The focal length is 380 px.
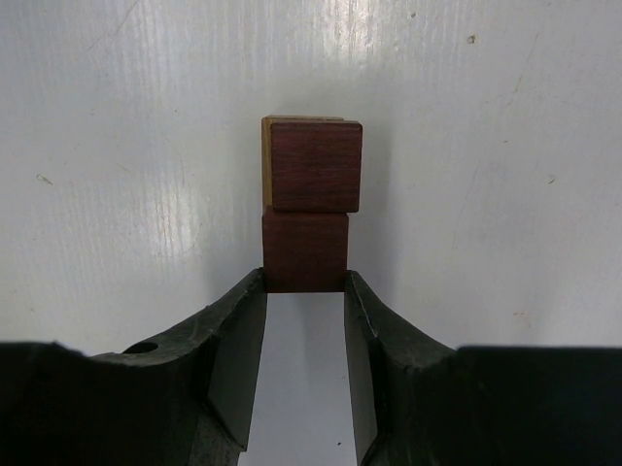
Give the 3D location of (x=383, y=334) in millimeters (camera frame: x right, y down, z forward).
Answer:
(14, 23, 84)

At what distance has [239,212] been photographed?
0.533 feet

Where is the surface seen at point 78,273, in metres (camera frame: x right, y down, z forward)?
(-0.112, 0.020, 0.175)

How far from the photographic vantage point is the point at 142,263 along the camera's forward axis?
0.172 meters

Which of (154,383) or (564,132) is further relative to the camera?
(564,132)

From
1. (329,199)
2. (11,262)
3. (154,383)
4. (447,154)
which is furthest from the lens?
(11,262)

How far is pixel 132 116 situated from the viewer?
0.493ft

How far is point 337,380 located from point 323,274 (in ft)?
0.260

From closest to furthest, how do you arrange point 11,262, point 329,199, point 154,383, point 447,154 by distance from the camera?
1. point 154,383
2. point 329,199
3. point 447,154
4. point 11,262

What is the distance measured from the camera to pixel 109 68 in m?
0.144

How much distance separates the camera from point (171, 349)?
0.239 ft

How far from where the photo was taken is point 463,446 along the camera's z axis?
0.116 ft

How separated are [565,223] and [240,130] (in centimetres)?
14.0

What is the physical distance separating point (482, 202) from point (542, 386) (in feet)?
0.451

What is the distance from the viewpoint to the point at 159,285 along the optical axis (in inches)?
6.93

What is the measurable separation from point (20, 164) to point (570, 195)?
0.229 meters

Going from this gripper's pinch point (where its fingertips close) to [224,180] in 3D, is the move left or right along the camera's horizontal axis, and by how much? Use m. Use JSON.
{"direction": "left", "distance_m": 0.034}

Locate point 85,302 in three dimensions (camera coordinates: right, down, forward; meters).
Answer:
(-0.112, 0.035, 0.181)

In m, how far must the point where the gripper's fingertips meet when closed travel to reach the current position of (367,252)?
0.033

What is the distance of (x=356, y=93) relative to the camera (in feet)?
0.475

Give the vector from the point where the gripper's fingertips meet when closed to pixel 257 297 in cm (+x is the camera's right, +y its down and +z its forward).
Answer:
(-1.4, 0.3, -2.6)

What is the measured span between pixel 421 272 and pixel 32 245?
0.577ft

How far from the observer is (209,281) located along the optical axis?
17.4cm

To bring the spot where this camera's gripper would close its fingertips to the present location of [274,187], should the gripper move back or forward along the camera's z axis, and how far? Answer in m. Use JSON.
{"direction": "back", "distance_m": 0.022}

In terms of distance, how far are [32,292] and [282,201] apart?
140 mm

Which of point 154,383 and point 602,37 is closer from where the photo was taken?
point 154,383

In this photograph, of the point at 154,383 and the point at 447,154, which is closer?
the point at 154,383
